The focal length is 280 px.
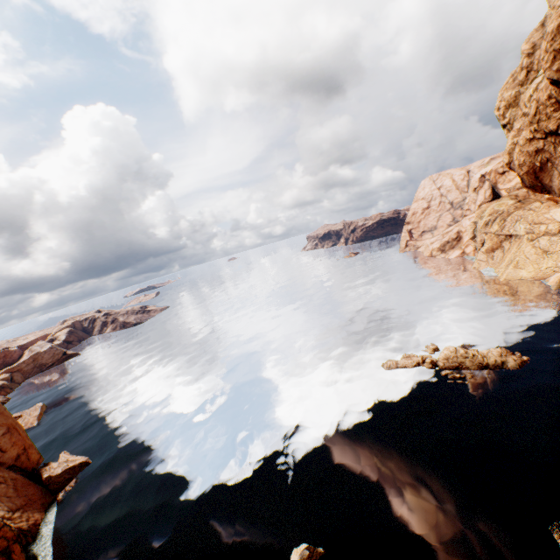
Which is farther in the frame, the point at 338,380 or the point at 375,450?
the point at 338,380

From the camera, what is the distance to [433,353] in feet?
142

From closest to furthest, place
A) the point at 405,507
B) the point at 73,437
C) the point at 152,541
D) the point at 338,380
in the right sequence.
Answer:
the point at 405,507
the point at 152,541
the point at 338,380
the point at 73,437

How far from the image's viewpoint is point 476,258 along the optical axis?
7462 centimetres

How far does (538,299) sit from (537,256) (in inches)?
600

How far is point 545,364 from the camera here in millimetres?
34531

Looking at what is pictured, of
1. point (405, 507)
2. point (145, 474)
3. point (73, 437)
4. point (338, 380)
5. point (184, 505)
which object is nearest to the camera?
point (405, 507)

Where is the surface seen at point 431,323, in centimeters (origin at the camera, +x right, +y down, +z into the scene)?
(2855, 815, 5266)

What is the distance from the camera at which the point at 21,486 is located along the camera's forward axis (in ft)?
116

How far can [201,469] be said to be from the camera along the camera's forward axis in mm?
34062

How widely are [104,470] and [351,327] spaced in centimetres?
4848

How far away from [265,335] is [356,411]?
37973 mm

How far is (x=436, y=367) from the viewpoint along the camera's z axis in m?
39.8

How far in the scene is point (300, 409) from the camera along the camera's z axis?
1561 inches

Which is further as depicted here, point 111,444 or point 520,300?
point 520,300

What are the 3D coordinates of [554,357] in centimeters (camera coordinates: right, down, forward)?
(3450, 974, 3522)

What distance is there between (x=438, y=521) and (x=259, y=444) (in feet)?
66.4

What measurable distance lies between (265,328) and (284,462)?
1794 inches

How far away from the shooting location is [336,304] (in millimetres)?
79188

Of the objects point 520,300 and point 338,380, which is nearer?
point 338,380

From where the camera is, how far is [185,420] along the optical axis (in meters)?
45.2

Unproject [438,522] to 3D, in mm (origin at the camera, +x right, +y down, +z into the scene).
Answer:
(12354, 18888, 21781)

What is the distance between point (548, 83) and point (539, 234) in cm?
6068
